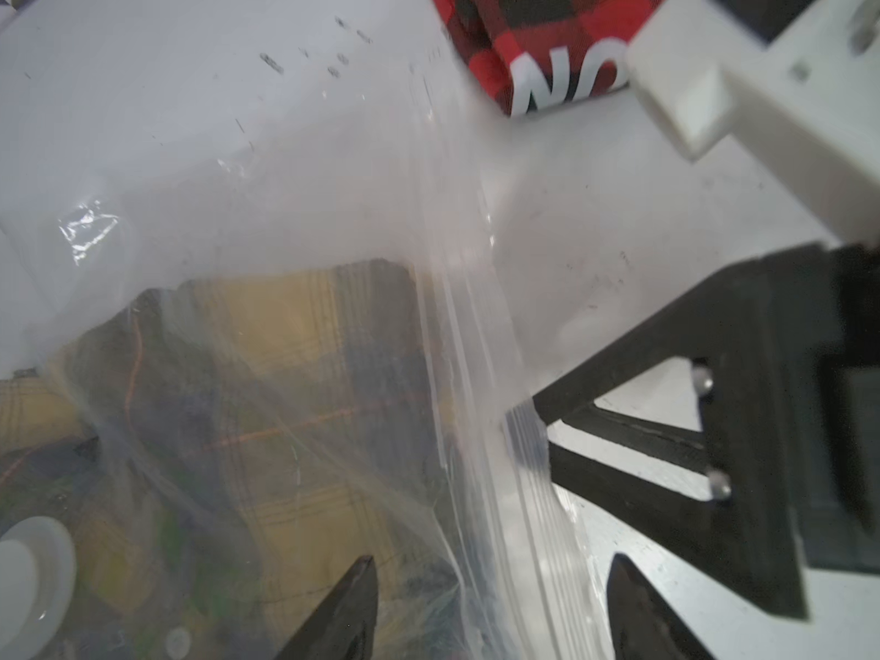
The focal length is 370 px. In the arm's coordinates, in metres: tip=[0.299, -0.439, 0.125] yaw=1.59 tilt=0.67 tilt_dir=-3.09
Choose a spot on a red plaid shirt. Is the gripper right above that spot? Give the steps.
Red plaid shirt: at (531, 47)
Spot straight below the gripper: (466, 485)
Gap right in the picture ≈ 0.035 m
Gap up in the picture ≈ 0.204 m
Picture right, in the arm's axes = (cos(yaw), sin(yaw)) = (cos(1.59), sin(1.59)) = (-0.019, 1.000)
Picture up, in the arm's axes = (-sin(yaw), cos(yaw)) = (-1.000, -0.019)
Move = gap right * picture right + gap up * picture up = 0.035 * (-0.019, 1.000) + 0.204 * (-1.000, -0.019) = (-0.205, 0.031) m
New position = tip + move = (0.299, -0.439) + (-0.205, 0.031) = (0.094, -0.408) m
Distance to move = sqrt((-0.205)^2 + 0.031^2) = 0.207 m
Lined up (within 0.02 m)? 0.207 >= 0.02, so no
